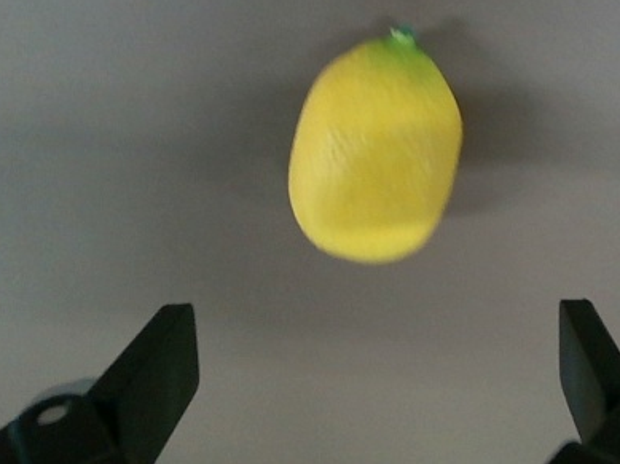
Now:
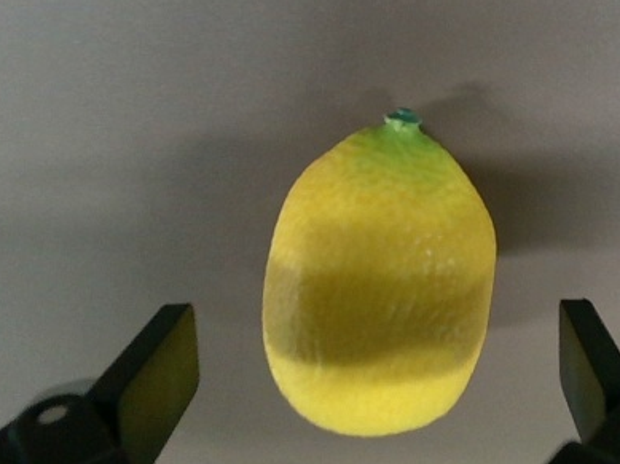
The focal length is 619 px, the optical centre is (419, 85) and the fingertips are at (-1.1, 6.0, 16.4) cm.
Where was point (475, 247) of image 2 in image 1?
[448, 124]
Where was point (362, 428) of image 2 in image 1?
[358, 256]
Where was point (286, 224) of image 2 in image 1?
[315, 98]
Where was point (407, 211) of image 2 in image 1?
[403, 93]
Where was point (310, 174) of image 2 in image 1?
[331, 67]
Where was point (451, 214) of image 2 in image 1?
[433, 98]
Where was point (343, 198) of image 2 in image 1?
[358, 80]
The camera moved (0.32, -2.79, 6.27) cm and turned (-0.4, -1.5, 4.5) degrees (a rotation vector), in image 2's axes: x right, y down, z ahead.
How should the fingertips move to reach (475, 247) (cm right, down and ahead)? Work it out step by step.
In image 1: (448, 124)
Lens distortion: small
With the camera's turn undone = (448, 124) rotated by (0.4, 1.5, -4.5) degrees = (467, 117)
Shift in y = 117 - 247 = -130 px
Pixels from centre = 117 - 85 = 32 px
Depth = (focal length · move down - pixels from centre · move ahead) / shift = (619 · (-2.79) - 32 · 6.27) / (-130) = (-1727.01 - 200.64) / (-130) = -1927.65 / (-130) = 14.8 cm
Right of the camera = (x - centre x) · depth / focal length = (475 - 419) · 14.8 / 619 = 1.3 cm
Down from the camera = (y - centre y) · depth / focal length = (247 - 85) · 14.8 / 619 = 3.9 cm
Offset = (right, down, depth) - fingertips = (1.3, 3.9, 14.8) - (-1.1, 6.0, 16.4) = (2.4, -2.1, -1.6) cm
Between the fingers? no
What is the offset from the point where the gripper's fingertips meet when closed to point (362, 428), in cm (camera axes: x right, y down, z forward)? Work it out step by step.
In image 1: (358, 256)
Lens distortion: small
With the camera's turn undone = (358, 256) rotated by (0.4, 1.5, -4.5) degrees = (388, 255)
Shift in y = 255 - 428 = -173 px
Pixels from centre = 255 - 85 = 170 px
Depth = (focal length · move down - pixels from centre · move ahead) / shift = (619 · (-2.79) - 170 · 6.27) / (-173) = (-1727.01 - 1065.9) / (-173) = -2792.91 / (-173) = 16.1 cm
Right of the camera = (x - centre x) · depth / focal length = (362 - 419) · 16.1 / 619 = -1.5 cm
Down from the camera = (y - centre y) · depth / focal length = (428 - 85) · 16.1 / 619 = 8.9 cm
Offset = (right, down, depth) - fingertips = (-1.5, 8.9, 16.1) - (-1.1, 6.0, 16.4) = (-0.4, 2.9, -0.3) cm
Between the fingers? no
